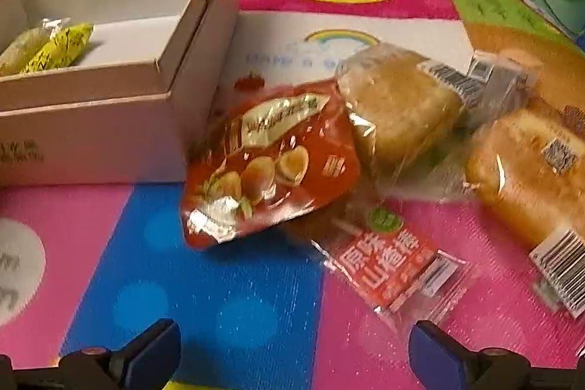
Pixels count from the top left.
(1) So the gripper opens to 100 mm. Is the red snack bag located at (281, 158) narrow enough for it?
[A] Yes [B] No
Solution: A
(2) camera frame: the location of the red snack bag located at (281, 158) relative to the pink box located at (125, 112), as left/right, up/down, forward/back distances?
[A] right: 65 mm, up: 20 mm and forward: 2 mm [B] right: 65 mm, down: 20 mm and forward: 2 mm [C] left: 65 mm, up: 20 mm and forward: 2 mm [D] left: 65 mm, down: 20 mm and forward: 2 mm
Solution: B
